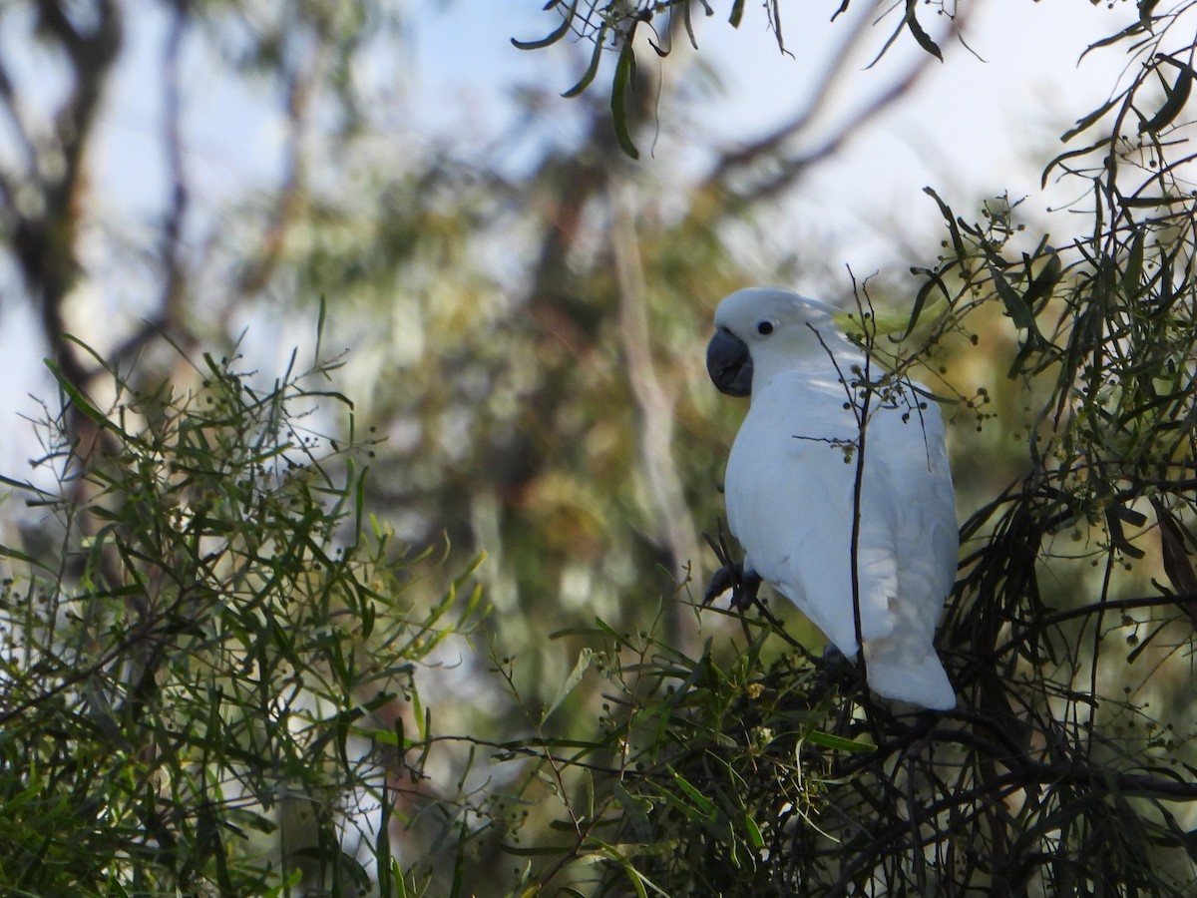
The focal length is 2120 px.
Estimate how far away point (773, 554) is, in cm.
237.7
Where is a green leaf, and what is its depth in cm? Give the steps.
Pixel: (621, 98)
Edges: (623, 151), (633, 30)
Apparent size = √((633 − 623)² + (151 − 30)²) = 121 px
Physical size ≈ 10.5 cm
Depth = focal length × physical size ÷ apparent size = 2120 × 10.5 ÷ 121 = 184.0 cm
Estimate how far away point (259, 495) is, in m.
1.897
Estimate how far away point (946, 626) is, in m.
2.156
